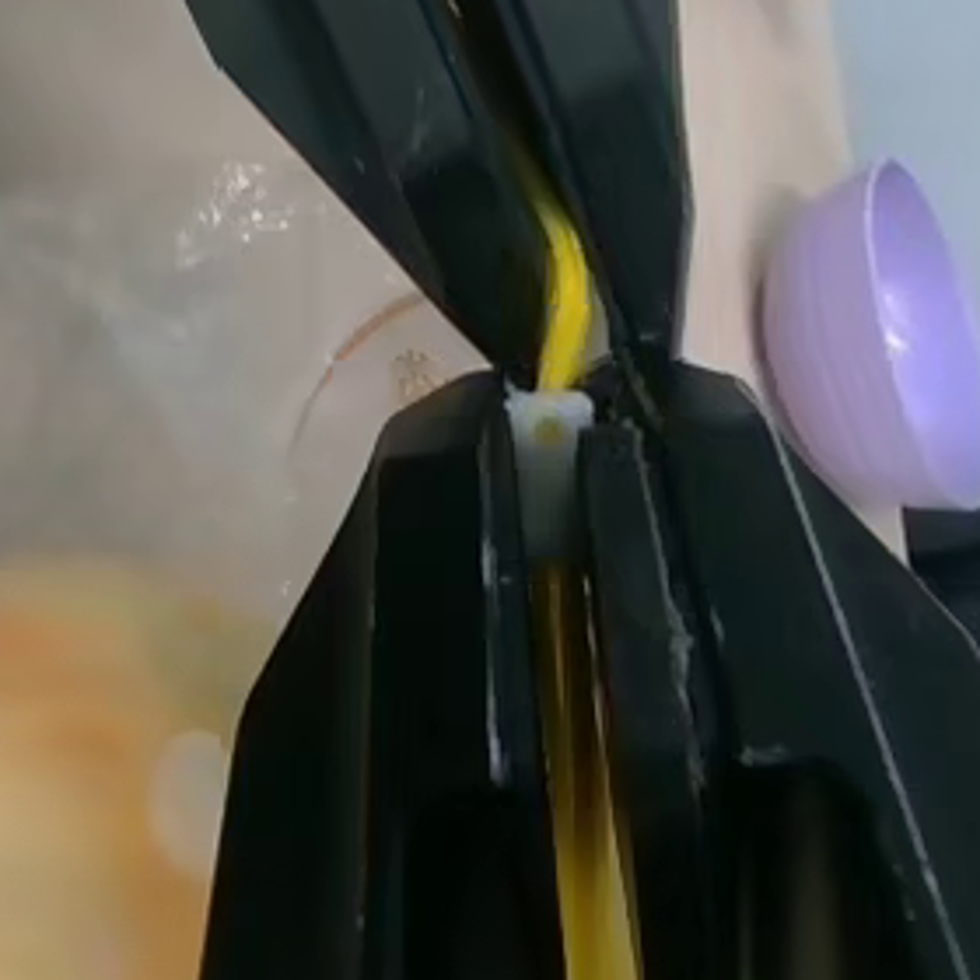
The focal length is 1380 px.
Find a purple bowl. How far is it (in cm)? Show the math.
Location: (869, 313)
Endpoints: (830, 190), (915, 504)
Apparent size = √((915 − 830)² + (504 − 190)²) = 325 px
True size ≈ 11.8 cm
Distance from the camera = focal length × true size ÷ apparent size = 1380 × 11.8 ÷ 325 = 50.1 cm
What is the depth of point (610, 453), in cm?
7.9
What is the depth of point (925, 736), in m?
0.062
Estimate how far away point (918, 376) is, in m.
0.532
